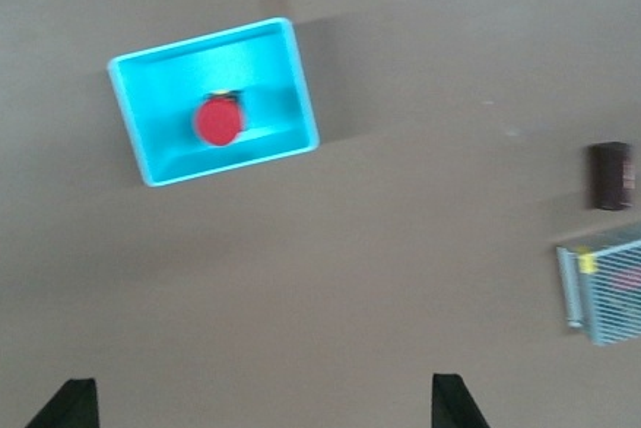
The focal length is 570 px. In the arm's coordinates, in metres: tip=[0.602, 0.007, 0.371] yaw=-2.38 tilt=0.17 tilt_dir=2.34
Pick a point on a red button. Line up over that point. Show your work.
Red button: at (219, 119)
Where the gripper would land: (289, 156)
Gap right in the picture ~ -0.053 m
Gap up in the picture ~ 0.034 m
Picture right, in the arm's axes = (cos(yaw), sin(yaw)) = (cos(-2.38), sin(-2.38)) = (-0.724, -0.690)
Picture up, in the arm's axes = (-sin(yaw), cos(yaw)) = (0.690, -0.724)
Move = gap right * picture right + gap up * picture up = -0.053 * (-0.724, -0.690) + 0.034 * (0.690, -0.724) = (0.062, 0.012) m
New position = tip + move = (0.602, 0.007) + (0.062, 0.012) = (0.664, 0.019) m
Length of the move = sqrt(0.062**2 + 0.012**2) = 0.063 m
Lined up already (within 0.02 m)? 0.063 >= 0.02, so no
